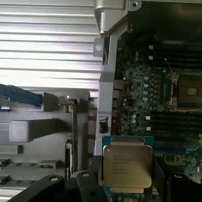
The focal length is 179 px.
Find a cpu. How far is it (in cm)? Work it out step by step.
Location: (127, 165)
Opposite edges: (127, 193), (128, 137)
Span in the image = sqrt((128 - 127)^2 + (193 - 137)^2) = 56 px
Real span ≈ 4.3 cm
Distance = focal length * real span / span in the image = 179 * 4.3 / 56 = 13.7 cm
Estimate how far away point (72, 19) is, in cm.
38.6
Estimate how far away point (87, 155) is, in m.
0.375
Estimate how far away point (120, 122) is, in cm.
35.8
